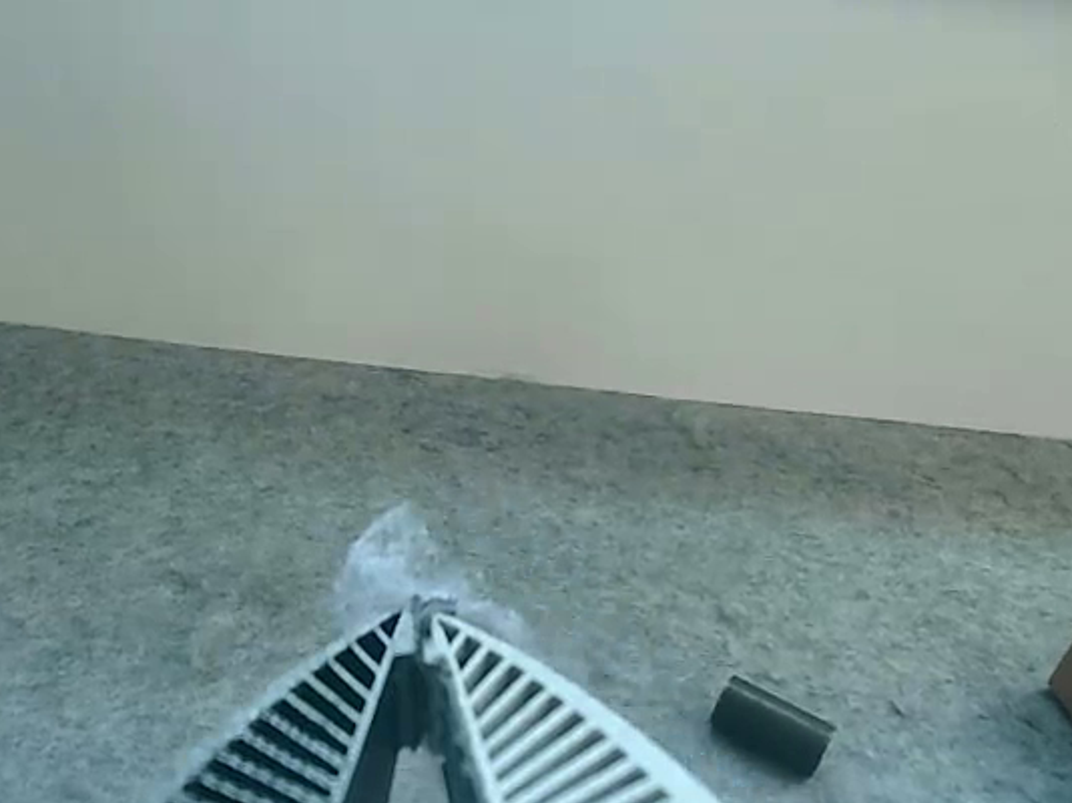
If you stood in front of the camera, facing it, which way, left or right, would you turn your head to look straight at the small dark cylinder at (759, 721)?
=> Left
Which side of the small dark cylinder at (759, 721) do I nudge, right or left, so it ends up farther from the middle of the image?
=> Left
